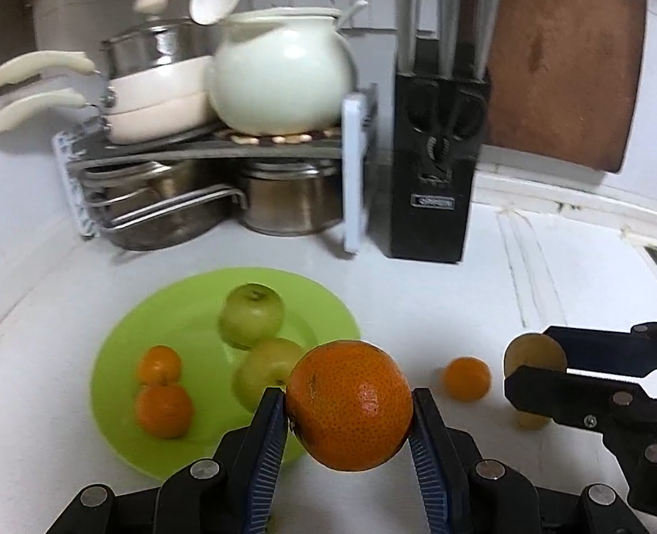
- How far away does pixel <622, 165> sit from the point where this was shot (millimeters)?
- Depth: 417 mm.
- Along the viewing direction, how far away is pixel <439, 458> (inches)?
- 3.1 in or so.
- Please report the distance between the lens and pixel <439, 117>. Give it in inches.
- 12.2 in or so.
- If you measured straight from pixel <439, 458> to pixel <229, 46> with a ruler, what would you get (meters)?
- roughly 0.369 m
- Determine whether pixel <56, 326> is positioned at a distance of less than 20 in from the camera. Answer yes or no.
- yes
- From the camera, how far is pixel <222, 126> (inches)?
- It's about 16.0 in away.
